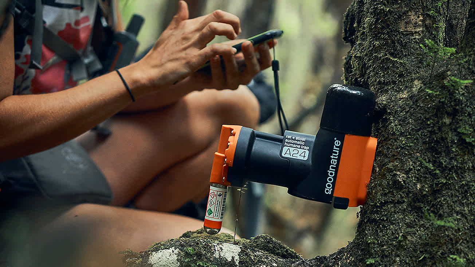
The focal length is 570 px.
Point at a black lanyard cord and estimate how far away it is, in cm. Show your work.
Location: (278, 95)
Edge pixels: (272, 40), (282, 135)
Apparent size = √((282 − 272)² + (135 − 40)²) = 96 px
True size ≈ 14.9 cm
Distance = focal length × true size ÷ apparent size = 570 × 14.9 ÷ 96 = 88.5 cm
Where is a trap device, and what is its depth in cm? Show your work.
Location: (301, 157)
Edge pixels: (211, 185), (370, 134)
Apparent size = √((370 − 211)² + (185 − 134)²) = 167 px
True size ≈ 19.8 cm
Distance = focal length × true size ÷ apparent size = 570 × 19.8 ÷ 167 = 67.6 cm
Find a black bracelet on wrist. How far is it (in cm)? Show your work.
Location: (126, 85)
Edge pixels: (116, 68), (134, 101)
Apparent size = √((134 − 116)² + (101 − 68)²) = 38 px
True size ≈ 5.7 cm
Distance = focal length × true size ÷ apparent size = 570 × 5.7 ÷ 38 = 85.5 cm
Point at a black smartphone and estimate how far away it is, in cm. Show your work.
Location: (254, 42)
Edge pixels: (197, 70), (281, 29)
Apparent size = √((281 − 197)² + (70 − 29)²) = 93 px
True size ≈ 14.5 cm
Distance = focal length × true size ÷ apparent size = 570 × 14.5 ÷ 93 = 88.9 cm
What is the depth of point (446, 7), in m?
0.70
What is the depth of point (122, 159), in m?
1.05
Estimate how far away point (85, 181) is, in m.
0.95
